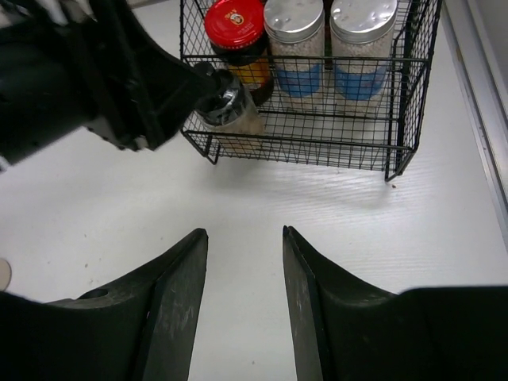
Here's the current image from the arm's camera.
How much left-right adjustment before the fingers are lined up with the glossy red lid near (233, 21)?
Left 1.6 centimeters
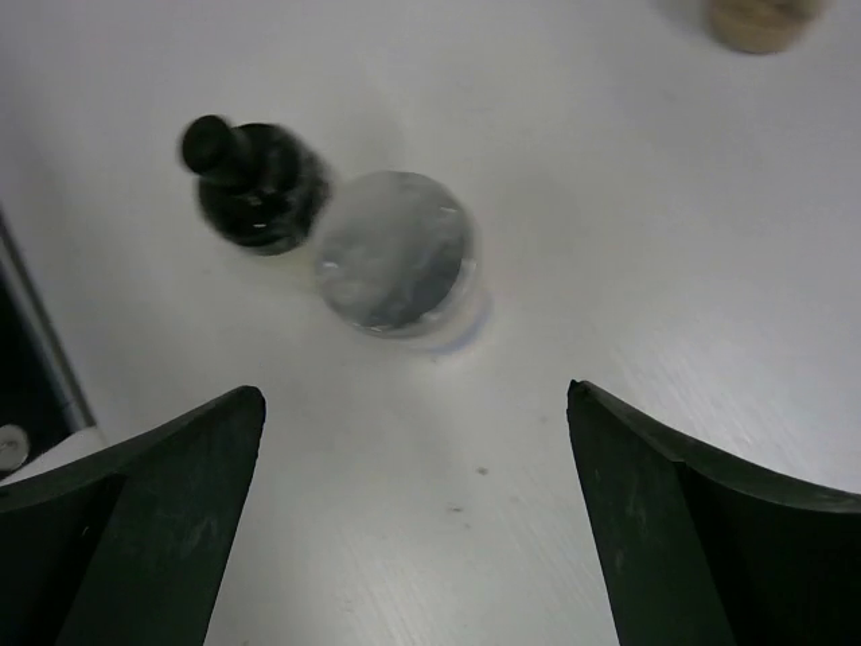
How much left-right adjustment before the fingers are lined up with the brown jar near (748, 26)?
Right 18.5 centimeters
